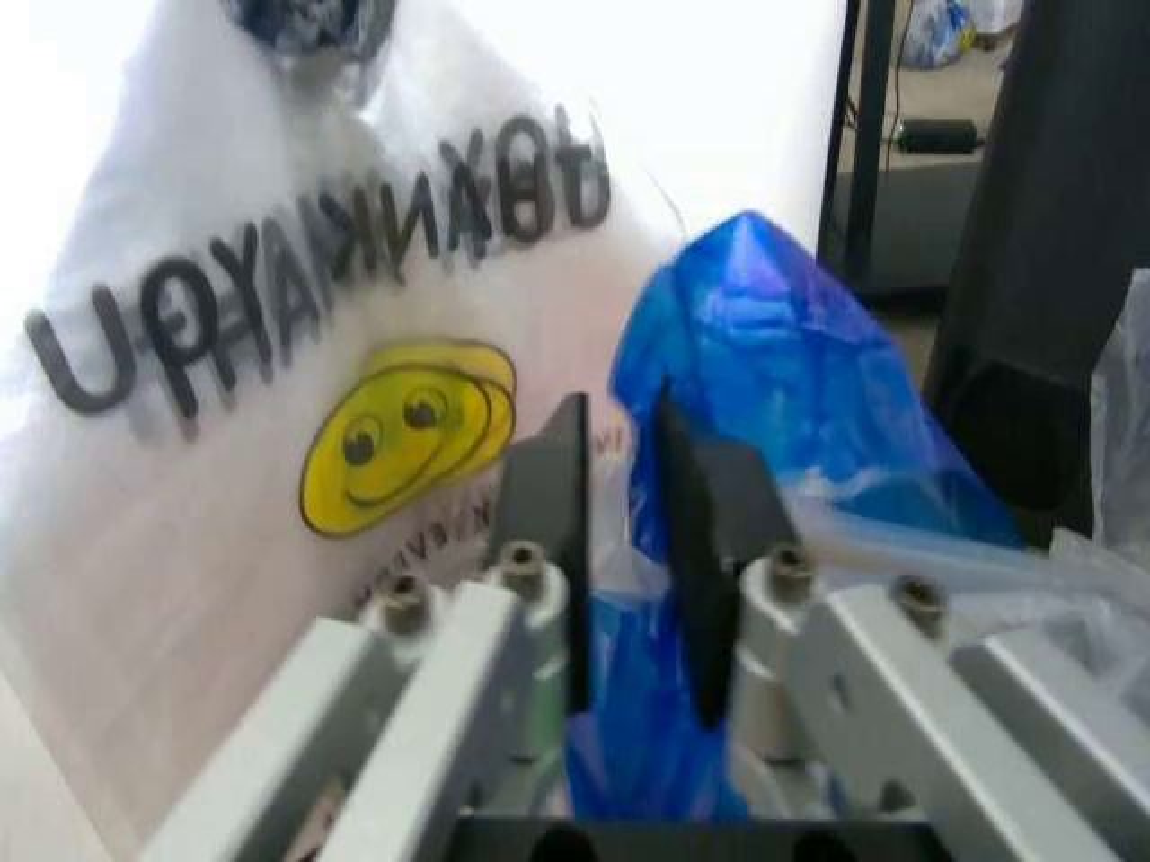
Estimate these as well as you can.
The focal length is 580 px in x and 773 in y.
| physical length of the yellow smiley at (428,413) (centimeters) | 11.3 |
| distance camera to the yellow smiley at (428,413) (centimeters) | 31.0 |
